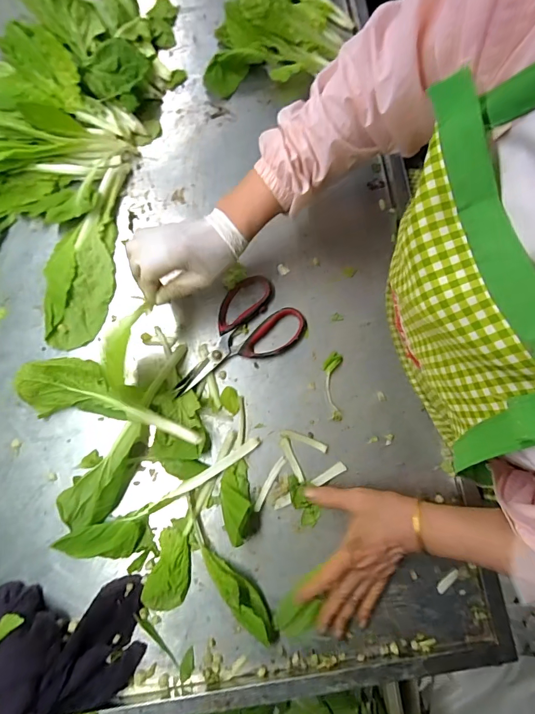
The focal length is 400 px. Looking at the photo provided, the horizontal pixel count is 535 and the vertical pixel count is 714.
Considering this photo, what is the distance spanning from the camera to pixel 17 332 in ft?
1.710

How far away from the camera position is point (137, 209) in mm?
551

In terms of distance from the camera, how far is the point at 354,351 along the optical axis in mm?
512

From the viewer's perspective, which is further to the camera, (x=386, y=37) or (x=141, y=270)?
(x=141, y=270)

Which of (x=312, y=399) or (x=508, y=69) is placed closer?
(x=508, y=69)

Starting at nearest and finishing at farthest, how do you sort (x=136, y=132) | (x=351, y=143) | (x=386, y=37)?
1. (x=386, y=37)
2. (x=351, y=143)
3. (x=136, y=132)

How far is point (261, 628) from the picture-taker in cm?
42.6

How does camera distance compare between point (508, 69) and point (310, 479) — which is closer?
point (508, 69)

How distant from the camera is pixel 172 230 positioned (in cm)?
43.1

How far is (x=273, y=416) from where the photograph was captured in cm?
49.9

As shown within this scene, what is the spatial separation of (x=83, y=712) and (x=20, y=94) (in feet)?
2.452

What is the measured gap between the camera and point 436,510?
411 millimetres

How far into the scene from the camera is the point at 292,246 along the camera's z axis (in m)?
0.546

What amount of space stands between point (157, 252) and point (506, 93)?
0.316 metres

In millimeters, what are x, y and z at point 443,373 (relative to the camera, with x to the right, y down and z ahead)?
(124, 12, 280)

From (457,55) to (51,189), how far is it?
51.1 centimetres

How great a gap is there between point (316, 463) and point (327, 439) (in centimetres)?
3.2

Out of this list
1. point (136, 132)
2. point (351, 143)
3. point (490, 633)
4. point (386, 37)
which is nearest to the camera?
point (386, 37)

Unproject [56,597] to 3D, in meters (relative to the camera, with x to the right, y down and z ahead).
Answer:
(-0.242, 0.277, 0.460)

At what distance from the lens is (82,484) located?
47.5cm

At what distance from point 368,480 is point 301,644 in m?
0.196

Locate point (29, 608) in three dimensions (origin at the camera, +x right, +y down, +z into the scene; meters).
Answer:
(-0.259, 0.274, 0.436)

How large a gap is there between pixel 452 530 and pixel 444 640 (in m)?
0.157
